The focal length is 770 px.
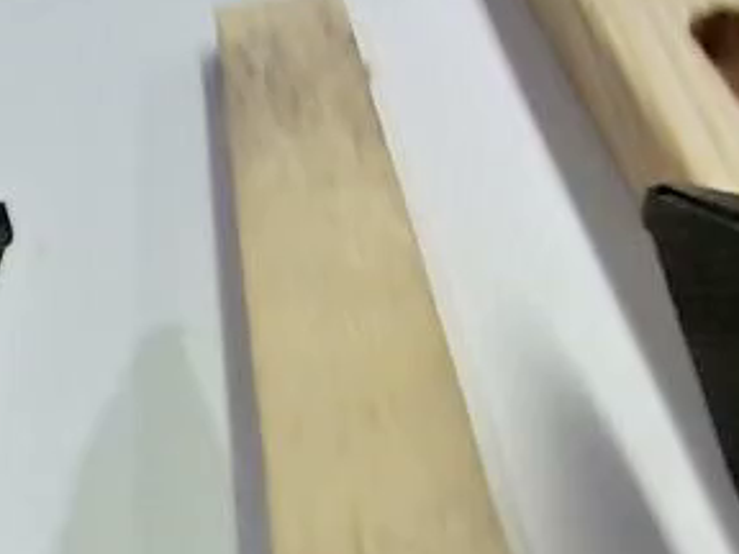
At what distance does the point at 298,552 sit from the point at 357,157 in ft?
0.198

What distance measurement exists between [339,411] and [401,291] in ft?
0.065

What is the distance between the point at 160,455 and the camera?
0.117 meters

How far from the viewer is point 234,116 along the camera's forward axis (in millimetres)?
131

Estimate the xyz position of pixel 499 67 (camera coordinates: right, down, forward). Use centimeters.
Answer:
(2.7, -4.4, 16.4)

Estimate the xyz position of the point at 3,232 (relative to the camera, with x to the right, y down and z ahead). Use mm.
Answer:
(-44, -5, 90)

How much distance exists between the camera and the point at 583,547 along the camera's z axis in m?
0.112

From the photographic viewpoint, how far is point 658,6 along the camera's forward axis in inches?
5.56

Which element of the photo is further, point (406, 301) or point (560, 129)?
point (560, 129)

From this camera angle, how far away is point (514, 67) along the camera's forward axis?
164mm

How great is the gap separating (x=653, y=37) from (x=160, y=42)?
10.2cm

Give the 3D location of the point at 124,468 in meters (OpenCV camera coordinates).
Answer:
(-0.037, 0.028, 0.116)

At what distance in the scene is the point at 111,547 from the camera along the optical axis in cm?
11.0

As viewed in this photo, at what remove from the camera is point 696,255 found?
91 mm

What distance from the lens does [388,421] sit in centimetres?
10.0

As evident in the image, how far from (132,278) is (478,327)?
0.060m

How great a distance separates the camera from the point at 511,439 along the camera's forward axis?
12.0cm

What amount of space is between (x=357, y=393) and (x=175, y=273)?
0.050 metres

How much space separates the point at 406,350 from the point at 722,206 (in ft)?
0.133
